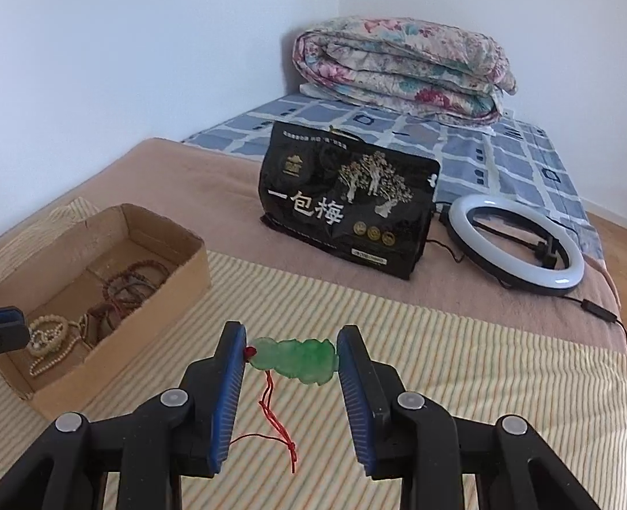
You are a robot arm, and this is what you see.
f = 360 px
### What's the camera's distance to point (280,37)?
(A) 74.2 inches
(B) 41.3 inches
(B) 41.3 inches

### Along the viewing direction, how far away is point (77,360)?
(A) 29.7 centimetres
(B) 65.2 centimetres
(A) 29.7 centimetres

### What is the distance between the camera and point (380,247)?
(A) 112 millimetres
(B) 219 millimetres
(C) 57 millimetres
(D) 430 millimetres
(D) 430 millimetres

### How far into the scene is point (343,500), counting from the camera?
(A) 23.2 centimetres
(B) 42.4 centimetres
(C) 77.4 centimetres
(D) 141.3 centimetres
(A) 23.2 centimetres

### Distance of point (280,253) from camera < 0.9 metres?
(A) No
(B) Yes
(B) Yes

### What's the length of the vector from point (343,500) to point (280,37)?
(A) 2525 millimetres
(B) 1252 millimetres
(B) 1252 millimetres

